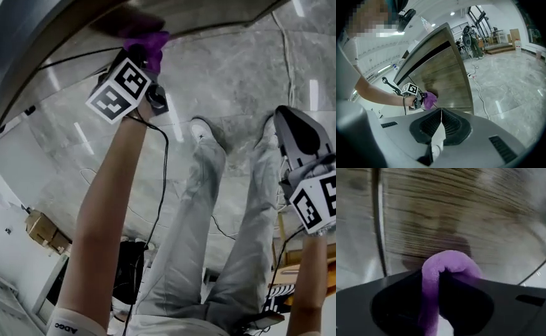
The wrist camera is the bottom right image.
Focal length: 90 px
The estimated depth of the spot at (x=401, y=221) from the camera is 6.7 cm.
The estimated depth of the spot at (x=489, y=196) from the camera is 6.1 cm.
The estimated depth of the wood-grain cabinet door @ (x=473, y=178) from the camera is 4.9 cm.
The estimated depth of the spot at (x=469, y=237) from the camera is 8.9 cm.
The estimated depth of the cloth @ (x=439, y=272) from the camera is 9.9 cm.
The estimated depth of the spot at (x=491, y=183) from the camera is 5.3 cm.
